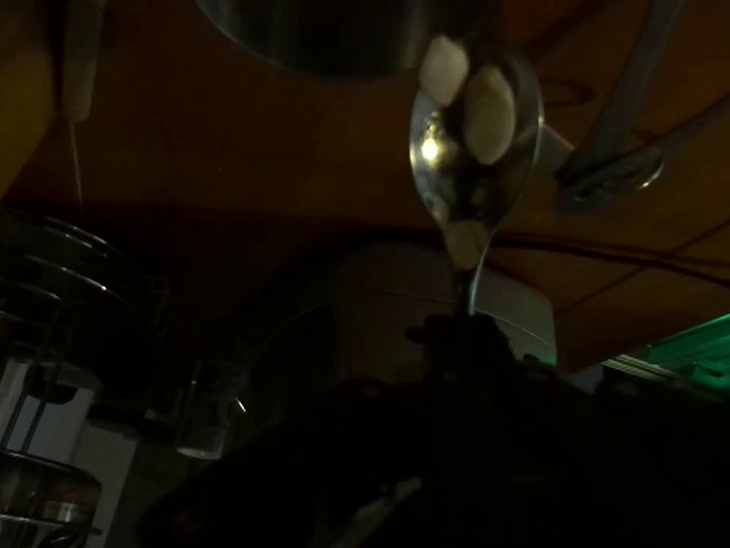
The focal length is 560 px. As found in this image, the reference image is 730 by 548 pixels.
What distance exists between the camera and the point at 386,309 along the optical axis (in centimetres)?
29.3

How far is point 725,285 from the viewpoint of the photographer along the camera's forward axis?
29.3 cm

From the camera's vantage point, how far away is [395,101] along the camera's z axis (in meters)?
0.235

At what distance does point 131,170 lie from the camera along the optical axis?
0.301 metres

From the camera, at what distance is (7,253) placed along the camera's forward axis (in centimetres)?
32.5

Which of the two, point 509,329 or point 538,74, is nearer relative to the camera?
point 538,74

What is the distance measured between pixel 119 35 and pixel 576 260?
0.250 meters

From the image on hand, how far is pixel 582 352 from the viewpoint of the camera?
424 millimetres

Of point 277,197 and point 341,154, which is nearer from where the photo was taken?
point 341,154

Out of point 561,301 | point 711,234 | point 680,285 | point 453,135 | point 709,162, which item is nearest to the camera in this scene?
point 453,135

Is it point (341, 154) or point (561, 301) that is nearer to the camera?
point (341, 154)

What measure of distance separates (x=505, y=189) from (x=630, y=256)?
18.7 centimetres

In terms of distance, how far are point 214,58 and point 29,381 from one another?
495 millimetres

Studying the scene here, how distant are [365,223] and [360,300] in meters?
0.044

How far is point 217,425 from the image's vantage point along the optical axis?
528mm

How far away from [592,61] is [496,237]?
0.115m

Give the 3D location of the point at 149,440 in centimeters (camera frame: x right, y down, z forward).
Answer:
(-19.5, 15.0, 50.3)

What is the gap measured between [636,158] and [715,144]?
0.200 feet

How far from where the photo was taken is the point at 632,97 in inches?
6.81

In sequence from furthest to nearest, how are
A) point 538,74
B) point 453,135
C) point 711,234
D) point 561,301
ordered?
point 561,301 → point 711,234 → point 538,74 → point 453,135

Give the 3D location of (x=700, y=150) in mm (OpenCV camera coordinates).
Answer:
(139, -51, 232)

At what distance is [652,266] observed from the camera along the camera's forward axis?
0.297 m

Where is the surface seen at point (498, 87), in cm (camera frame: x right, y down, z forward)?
(3.3, -4.6, 13.9)
